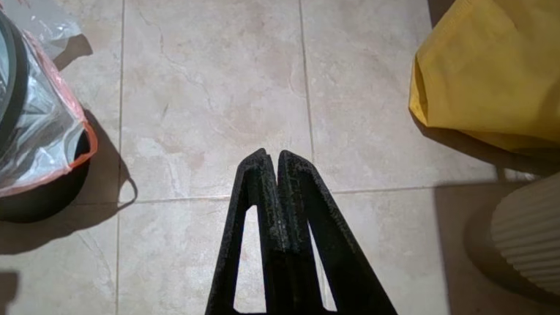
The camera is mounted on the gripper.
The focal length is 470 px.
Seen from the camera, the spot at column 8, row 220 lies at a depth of 66.9 cm.
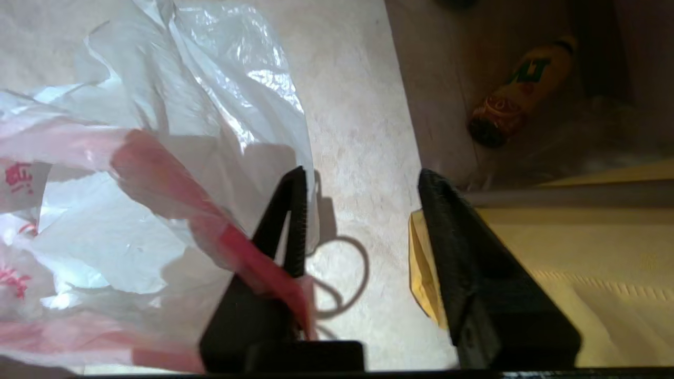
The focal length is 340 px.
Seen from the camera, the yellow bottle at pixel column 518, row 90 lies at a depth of 43.4 cm.
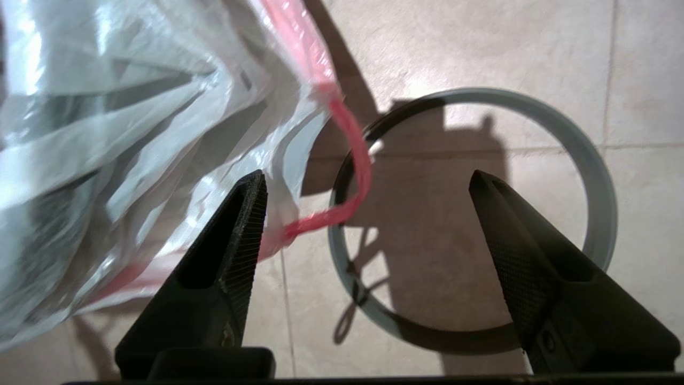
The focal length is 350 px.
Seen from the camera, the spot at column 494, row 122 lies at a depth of 30.8 cm.
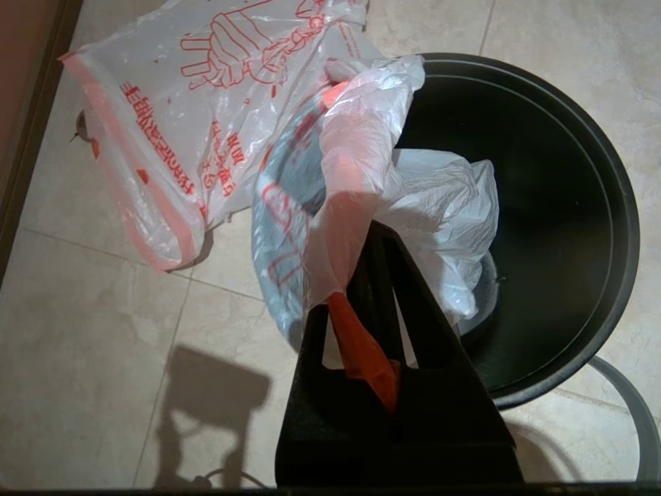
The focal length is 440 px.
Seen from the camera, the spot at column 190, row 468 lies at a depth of 60.4 cm.
